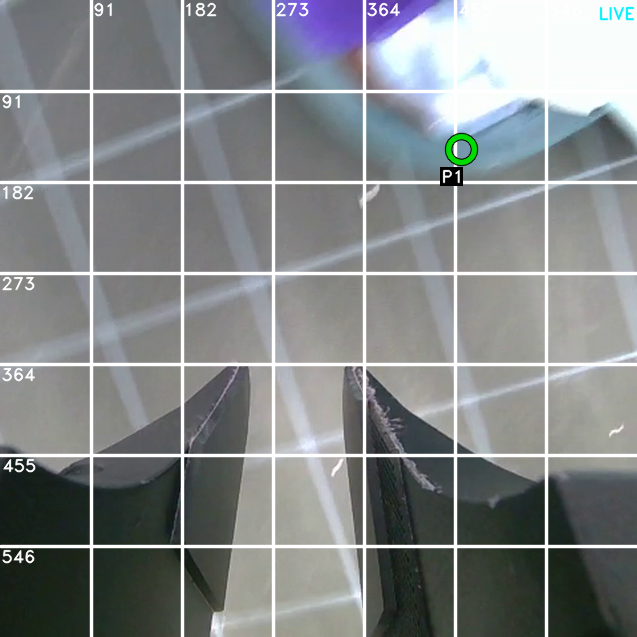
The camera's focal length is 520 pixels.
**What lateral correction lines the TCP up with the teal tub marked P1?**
right 7.2 cm

